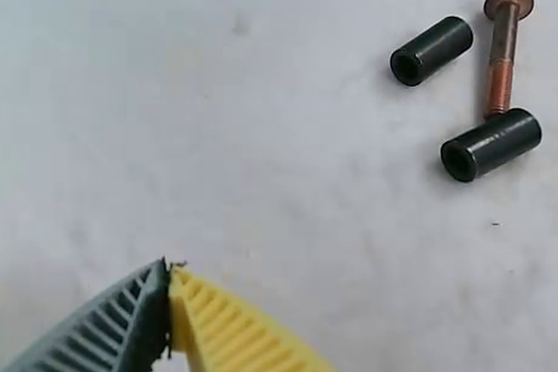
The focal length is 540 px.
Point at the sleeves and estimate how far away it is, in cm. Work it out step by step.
Pixel: (432, 51)
Edge pixels: (394, 76), (469, 26)
Size in the image = √((469 - 394)² + (76 - 26)²) = 90 px
Actual size ≈ 3.7 cm
Depth = focal length × actual size / size in the image = 540 × 3.7 / 90 = 22.2 cm
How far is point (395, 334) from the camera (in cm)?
17.9
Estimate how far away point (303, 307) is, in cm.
18.5
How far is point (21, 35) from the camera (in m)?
0.261
